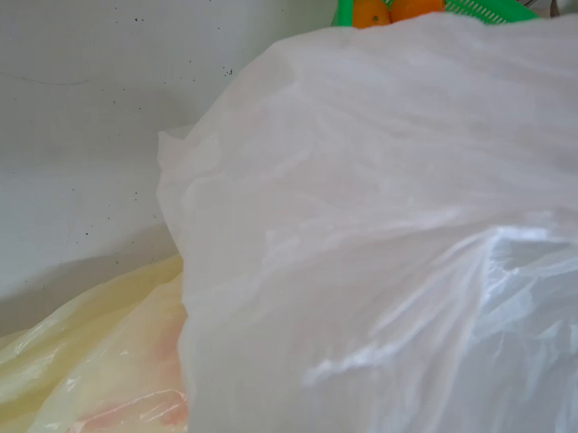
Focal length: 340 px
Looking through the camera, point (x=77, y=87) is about 31.2 centimetres away.
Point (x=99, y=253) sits 28.8 centimetres from the camera.
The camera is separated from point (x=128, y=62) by 33.5 centimetres.
